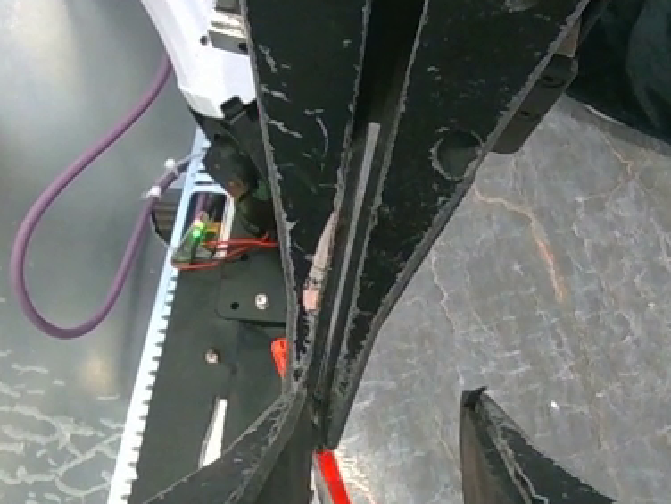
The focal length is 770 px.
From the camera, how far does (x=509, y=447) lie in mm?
108

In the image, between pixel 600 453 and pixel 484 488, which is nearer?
pixel 484 488

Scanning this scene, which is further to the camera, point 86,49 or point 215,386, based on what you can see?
point 86,49

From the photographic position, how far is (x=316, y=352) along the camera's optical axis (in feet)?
0.520

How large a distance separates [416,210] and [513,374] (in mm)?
414

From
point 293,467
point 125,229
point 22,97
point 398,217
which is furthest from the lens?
point 22,97

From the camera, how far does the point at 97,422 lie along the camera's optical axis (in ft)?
1.758

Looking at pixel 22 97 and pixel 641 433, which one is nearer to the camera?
pixel 641 433

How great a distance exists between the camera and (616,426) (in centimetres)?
49.9

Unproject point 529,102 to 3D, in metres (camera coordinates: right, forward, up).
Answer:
(0.040, 0.159, 0.030)

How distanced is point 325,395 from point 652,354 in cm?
42.5

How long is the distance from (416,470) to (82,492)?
22.2 cm

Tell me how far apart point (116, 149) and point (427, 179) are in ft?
1.832

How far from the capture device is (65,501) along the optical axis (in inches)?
20.10

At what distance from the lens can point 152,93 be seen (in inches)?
25.40

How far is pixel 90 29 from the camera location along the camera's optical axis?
722 millimetres

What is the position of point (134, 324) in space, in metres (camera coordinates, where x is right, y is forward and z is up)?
(-0.145, 0.571, -0.054)

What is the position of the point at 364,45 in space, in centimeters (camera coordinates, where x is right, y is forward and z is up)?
(0.5, 11.8, 3.0)

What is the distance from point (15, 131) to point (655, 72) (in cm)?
51.6

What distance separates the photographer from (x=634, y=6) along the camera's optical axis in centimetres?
57.1

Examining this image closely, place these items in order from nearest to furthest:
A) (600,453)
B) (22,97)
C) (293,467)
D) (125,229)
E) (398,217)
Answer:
1. (293,467)
2. (398,217)
3. (600,453)
4. (125,229)
5. (22,97)

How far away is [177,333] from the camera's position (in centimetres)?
56.3
